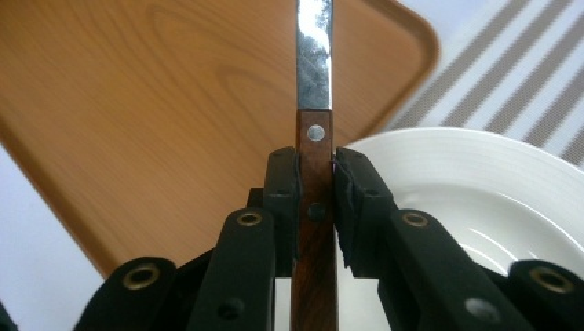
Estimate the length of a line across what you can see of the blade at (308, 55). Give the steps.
Actual size ≈ 1.0 cm
Edge pixels: (296, 55), (329, 55)
Size in the image = 329 − 296 = 33 px
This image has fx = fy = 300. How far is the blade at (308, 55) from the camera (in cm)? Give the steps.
Depth = focal length × actual size ÷ size in the image = 300 × 1.0 ÷ 33 = 9.1 cm
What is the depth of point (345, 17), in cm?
22.7
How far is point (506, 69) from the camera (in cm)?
20.8
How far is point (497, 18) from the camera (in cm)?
22.2
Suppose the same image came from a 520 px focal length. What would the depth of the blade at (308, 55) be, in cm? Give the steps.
Depth = focal length × actual size ÷ size in the image = 520 × 1.0 ÷ 33 = 15.8 cm
